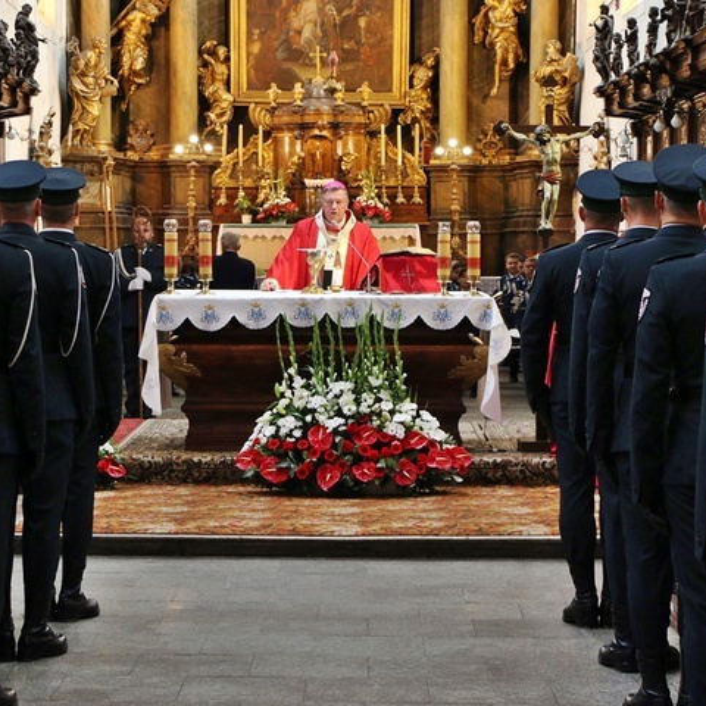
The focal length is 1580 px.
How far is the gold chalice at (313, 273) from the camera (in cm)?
1164.8
